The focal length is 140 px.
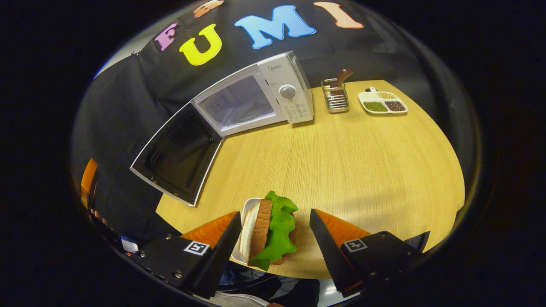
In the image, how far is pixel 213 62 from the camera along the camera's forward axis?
1.810 feet

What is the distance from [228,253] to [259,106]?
0.51 m

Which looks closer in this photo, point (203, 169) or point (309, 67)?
point (203, 169)

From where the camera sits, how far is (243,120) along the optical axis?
503 millimetres

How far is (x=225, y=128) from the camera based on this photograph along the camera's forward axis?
528 millimetres

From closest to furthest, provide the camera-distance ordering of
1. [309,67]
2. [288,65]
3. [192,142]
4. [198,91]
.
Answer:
[288,65] < [192,142] < [309,67] < [198,91]

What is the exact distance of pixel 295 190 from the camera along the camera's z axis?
28.8 cm

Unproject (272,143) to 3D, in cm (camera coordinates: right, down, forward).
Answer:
(-0.7, -4.8, 42.7)

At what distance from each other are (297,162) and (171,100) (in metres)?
1.10

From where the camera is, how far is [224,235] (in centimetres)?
9.1

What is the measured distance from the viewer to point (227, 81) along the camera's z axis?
324 mm

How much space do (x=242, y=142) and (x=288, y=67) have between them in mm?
335

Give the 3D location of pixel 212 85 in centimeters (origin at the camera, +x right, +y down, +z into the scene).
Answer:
(-18.8, -24.4, 33.6)

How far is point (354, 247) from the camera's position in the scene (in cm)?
6.1

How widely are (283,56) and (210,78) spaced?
63.5 centimetres

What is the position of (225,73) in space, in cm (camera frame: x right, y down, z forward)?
(-28.1, -54.2, 62.3)

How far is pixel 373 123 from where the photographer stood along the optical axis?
0.31 meters

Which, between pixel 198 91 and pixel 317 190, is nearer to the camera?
pixel 317 190

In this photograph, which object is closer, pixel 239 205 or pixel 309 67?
pixel 239 205

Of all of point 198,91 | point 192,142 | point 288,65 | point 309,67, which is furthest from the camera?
point 198,91

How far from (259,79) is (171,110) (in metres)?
0.98

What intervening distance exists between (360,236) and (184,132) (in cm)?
51.4

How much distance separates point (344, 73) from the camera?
227 mm
